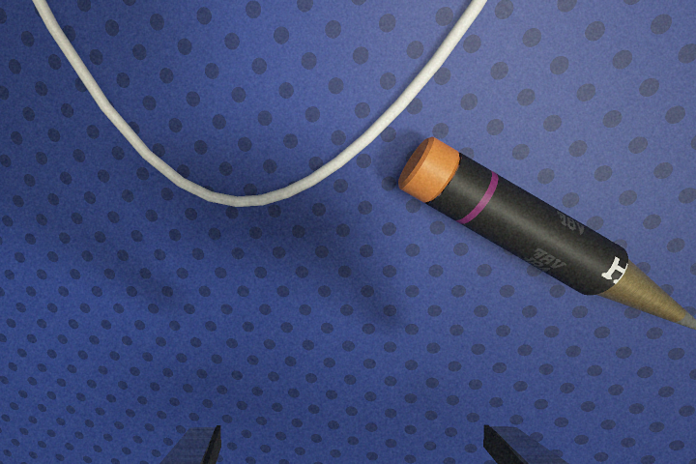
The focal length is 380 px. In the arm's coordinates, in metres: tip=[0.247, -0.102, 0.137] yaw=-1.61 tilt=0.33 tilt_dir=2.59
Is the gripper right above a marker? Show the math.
Marker: at (533, 230)
Where the gripper would land: (356, 328)
Gap right in the picture ≈ 0.045 m
Gap up in the picture ≈ 0.047 m
Picture right, in the arm's axes = (cos(yaw), sin(yaw)) = (cos(-1.61), sin(-1.61)) = (-0.039, -0.999)
Picture up, in the arm's axes = (-sin(yaw), cos(yaw)) = (0.999, -0.039)
Move = gap right × picture right + gap up × picture up = 0.045 × (-0.039, -0.999) + 0.047 × (0.999, -0.039) = (0.045, -0.047) m
Target = tip + move = (0.247, -0.102) + (0.045, -0.047) = (0.292, -0.149) m
Distance to move = √(0.045² + (-0.047)²) = 0.065 m
Lined up (within 0.02 m)? 0.065 ≥ 0.02, so no
